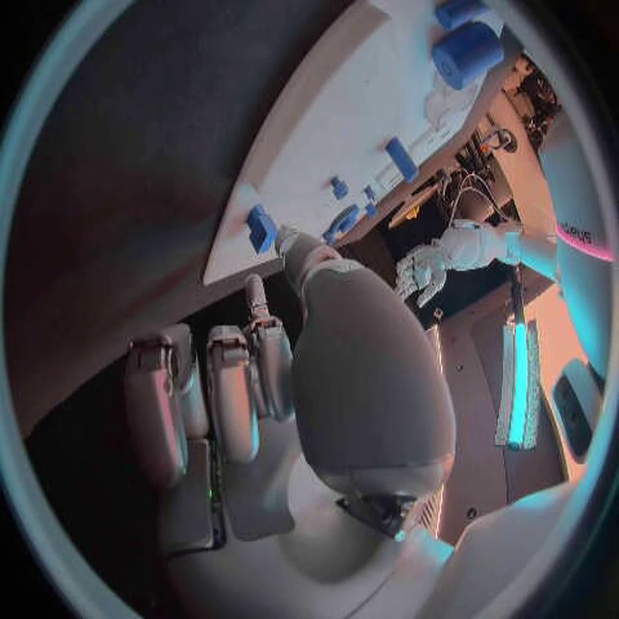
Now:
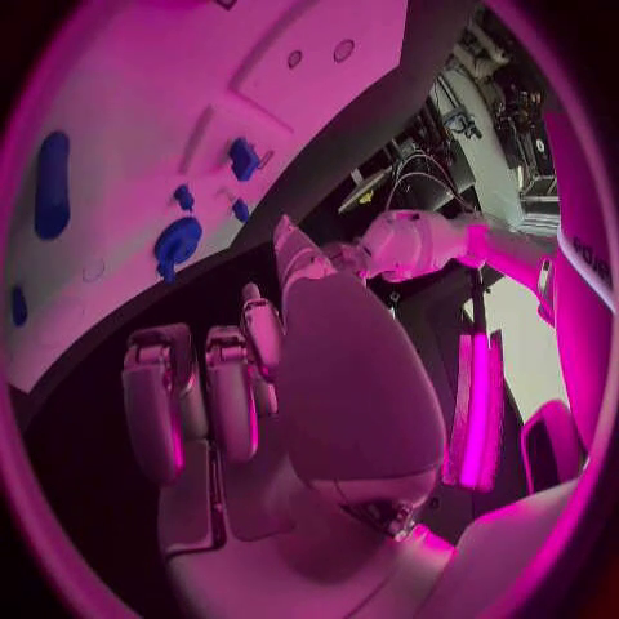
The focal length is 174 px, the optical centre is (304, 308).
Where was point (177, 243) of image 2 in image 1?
[347, 220]
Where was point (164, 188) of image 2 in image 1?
[364, 185]
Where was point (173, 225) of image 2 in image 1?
[349, 208]
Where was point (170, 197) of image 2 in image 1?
[361, 191]
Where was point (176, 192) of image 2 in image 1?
[364, 189]
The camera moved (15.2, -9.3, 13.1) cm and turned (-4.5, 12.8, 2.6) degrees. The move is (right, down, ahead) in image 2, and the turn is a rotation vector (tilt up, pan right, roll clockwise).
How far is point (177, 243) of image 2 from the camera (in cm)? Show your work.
Same point in image 1: (347, 220)
Lens distortion: too large to triangulate
Estimated depth ≈ 16.3 cm
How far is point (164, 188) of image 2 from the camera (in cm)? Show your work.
Same point in image 1: (364, 185)
Lens distortion: too large to triangulate
Estimated depth ≈ 10.6 cm
